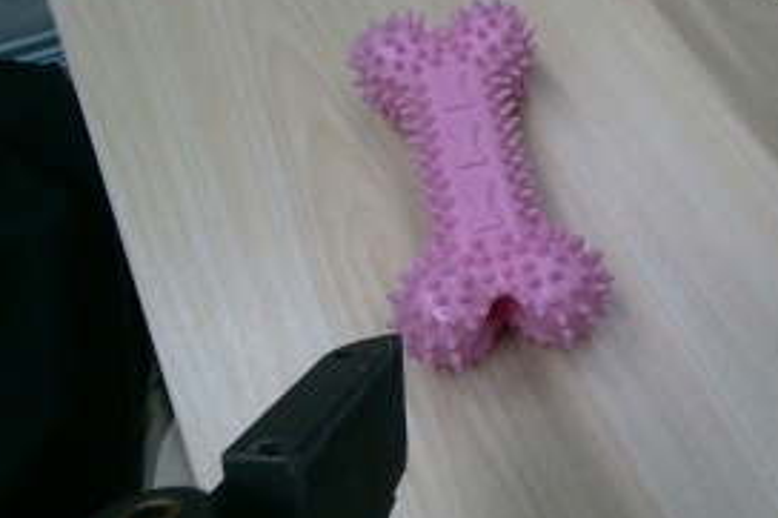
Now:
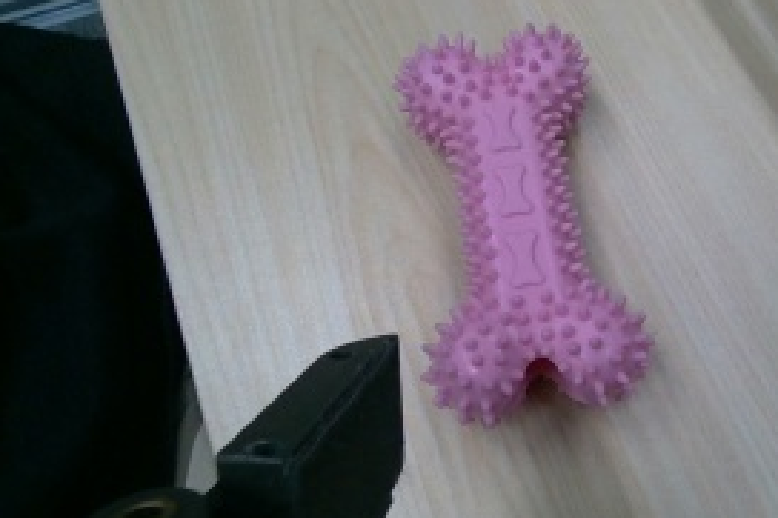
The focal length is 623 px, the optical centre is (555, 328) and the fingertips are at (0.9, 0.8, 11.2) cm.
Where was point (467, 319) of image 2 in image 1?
[429, 264]
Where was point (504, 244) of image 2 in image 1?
[462, 193]
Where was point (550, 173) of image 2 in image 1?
[503, 128]
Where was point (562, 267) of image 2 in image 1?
[518, 211]
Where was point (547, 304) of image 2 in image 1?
[506, 245]
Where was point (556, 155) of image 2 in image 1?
[507, 114]
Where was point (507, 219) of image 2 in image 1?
[463, 170]
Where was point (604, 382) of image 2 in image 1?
[567, 313]
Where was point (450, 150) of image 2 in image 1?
[405, 117]
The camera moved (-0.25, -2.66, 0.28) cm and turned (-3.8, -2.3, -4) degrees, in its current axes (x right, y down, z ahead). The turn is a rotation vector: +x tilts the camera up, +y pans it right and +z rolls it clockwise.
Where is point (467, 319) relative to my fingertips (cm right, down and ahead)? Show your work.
In image 1: (429, 264)
Lens distortion: small
With the camera's turn undone = (429, 264) rotated by (3.8, 2.3, 4) degrees = (460, 215)
Parallax in y = 215 - 319 = -104 px
Pixels from centre = 215 - 328 = -113 px
Depth = (focal length · move down - pixels from centre · move ahead) / parallax = (623 · (-2.66) - (-113) · 0.28) / (-104) = (-1657.18 - (-31.64)) / (-104) = -1625.54 / (-104) = 15.6 cm
Right of the camera = (x - centre x) · depth / focal length = (467 - 555) · 15.6 / 623 = -2.2 cm
Down from the camera = (y - centre y) · depth / focal length = (319 - 328) · 15.6 / 623 = -0.2 cm
From the fingertips = (right, down, depth) - fingertips = (-2.2, -0.2, 15.6) - (0.9, 0.8, 11.2) = (-3.1, -1.0, 4.4) cm
Is that point where the fingertips would close? no
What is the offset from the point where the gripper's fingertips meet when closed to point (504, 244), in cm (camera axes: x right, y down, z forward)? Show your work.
In image 1: (462, 193)
Lens distortion: small
With the camera's turn undone = (462, 193) rotated by (3.8, 2.3, 4) degrees = (497, 144)
Parallax in y = 144 - 244 = -100 px
Pixels from centre = 144 - 328 = -184 px
Depth = (focal length · move down - pixels from centre · move ahead) / parallax = (623 · (-2.66) - (-184) · 0.28) / (-100) = (-1657.18 - (-51.52)) / (-100) = -1605.66 / (-100) = 16.1 cm
Right of the camera = (x - centre x) · depth / focal length = (504 - 555) · 16.1 / 623 = -1.3 cm
Down from the camera = (y - centre y) · depth / focal length = (244 - 328) · 16.1 / 623 = -2.2 cm
From the fingertips = (right, down, depth) - fingertips = (-1.3, -2.2, 16.1) - (0.9, 0.8, 11.2) = (-2.2, -3.0, 4.9) cm
Is that point where the fingertips would close? no
